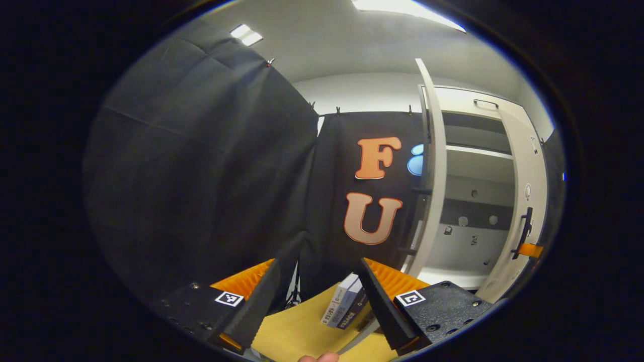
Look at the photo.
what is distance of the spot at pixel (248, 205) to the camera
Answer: Close to 0.61 m.
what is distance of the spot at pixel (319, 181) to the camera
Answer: Close to 1.03 m.
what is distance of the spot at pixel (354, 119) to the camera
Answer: Close to 1.10 m.
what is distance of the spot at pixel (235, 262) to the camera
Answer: Close to 0.52 m.
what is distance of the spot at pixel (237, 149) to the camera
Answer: Close to 0.55 m.
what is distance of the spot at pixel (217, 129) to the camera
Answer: Close to 0.45 m.
